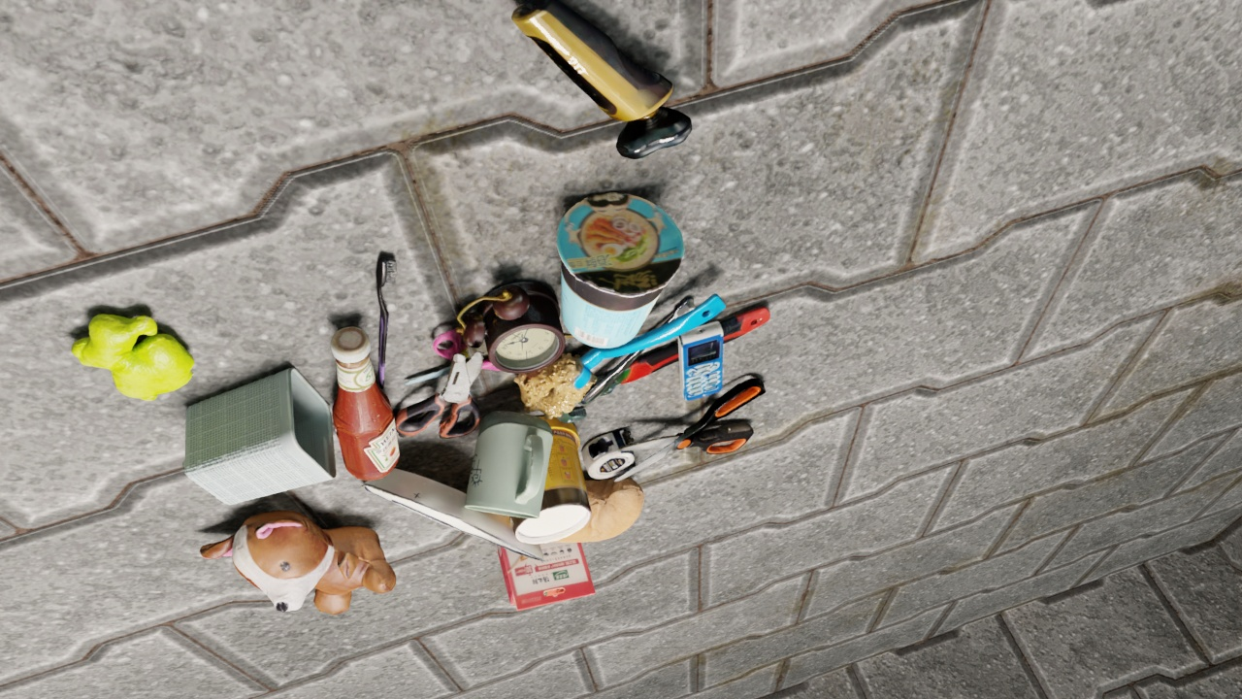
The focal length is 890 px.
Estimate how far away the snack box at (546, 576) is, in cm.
123.9
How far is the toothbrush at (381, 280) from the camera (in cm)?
83.2
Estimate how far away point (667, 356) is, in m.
1.011
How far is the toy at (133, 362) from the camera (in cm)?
75.4
